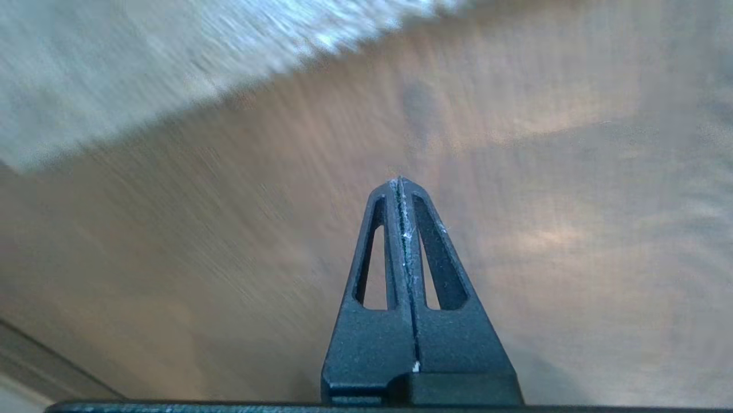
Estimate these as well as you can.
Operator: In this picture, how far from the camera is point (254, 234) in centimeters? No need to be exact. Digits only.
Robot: 32
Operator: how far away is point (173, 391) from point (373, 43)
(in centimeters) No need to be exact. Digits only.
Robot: 72
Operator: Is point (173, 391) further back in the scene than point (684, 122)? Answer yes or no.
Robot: yes
